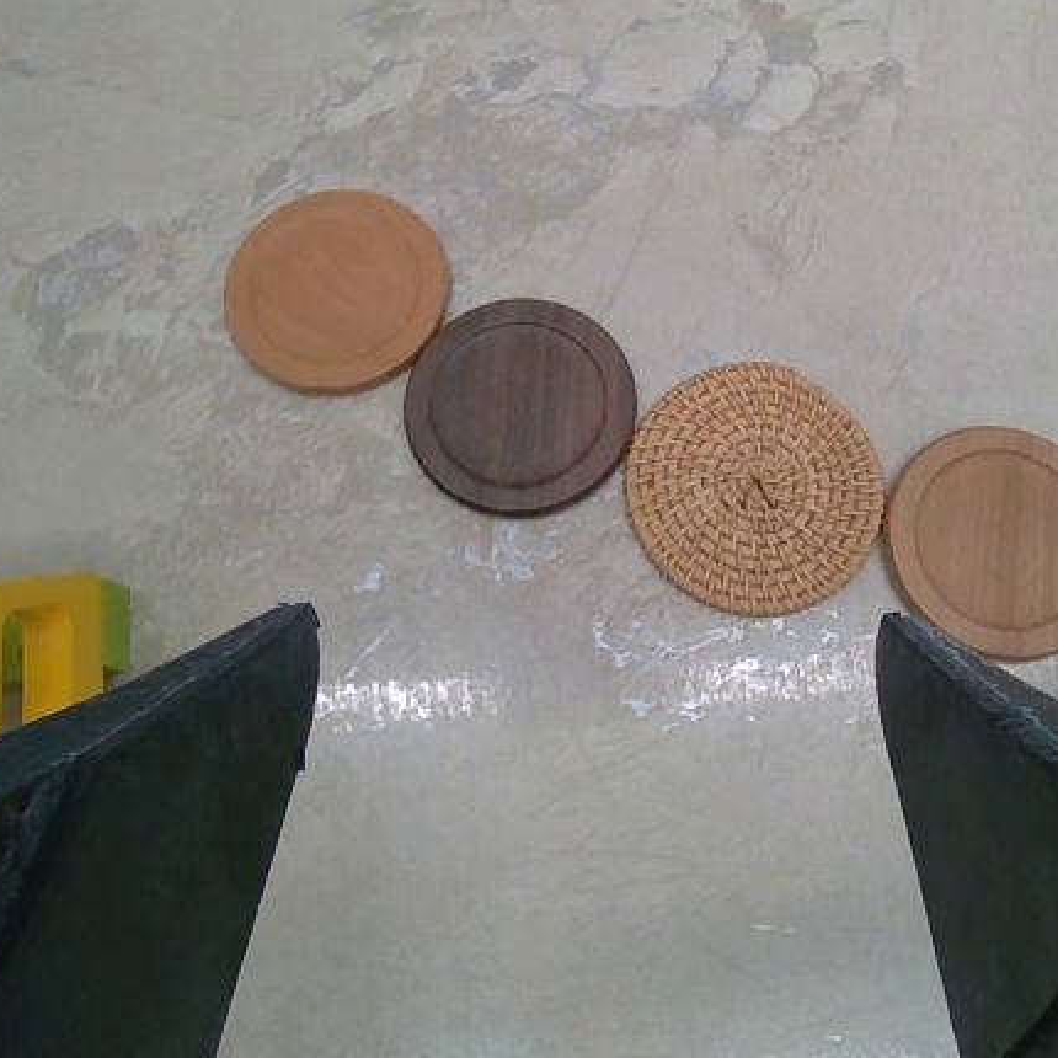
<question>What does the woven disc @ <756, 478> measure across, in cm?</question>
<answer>9.8 cm</answer>
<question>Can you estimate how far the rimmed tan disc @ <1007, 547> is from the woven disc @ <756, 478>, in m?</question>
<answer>0.097 m</answer>
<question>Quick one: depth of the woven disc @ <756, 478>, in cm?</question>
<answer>36.5 cm</answer>
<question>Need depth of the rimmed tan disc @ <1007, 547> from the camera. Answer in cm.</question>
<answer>35.9 cm</answer>
